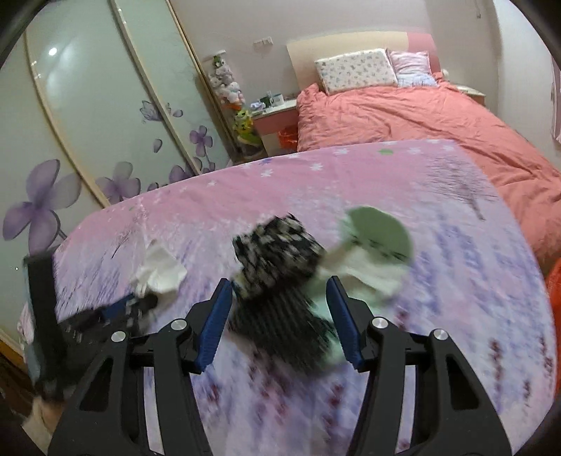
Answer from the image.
Give me the depth of the black floral cloth near <277, 249>. Measure in centimeters. Tell me briefly.

The distance from the camera to the black floral cloth near <277, 249> is 14.8 centimeters.

So which is further, pixel <446, 314> or the paper near <161, 270>? Tell me briefly.

For pixel <446, 314> versus the paper near <161, 270>, the deeper object is the paper near <161, 270>.

Checking: how far is pixel <322, 61> from my camera right now? Measure in centimeters. Tell me briefly.

Pixel <322, 61> lies at roughly 141.7 centimeters from the camera.

Taking pixel <410, 292> as the reference, how far behind it is pixel <430, 227> in depth? Measure in centimeters. Tell me briefly.

Pixel <430, 227> sits deeper in the scene than pixel <410, 292>, by 3.2 centimeters.

Is pixel <357, 133> at less than 50 centimeters from the camera?

no

Where along the depth axis is pixel <338, 241>, counting from the camera? Measure in centimeters. Tell me briefly.

The distance from the camera to pixel <338, 241> is 20.2 centimeters.

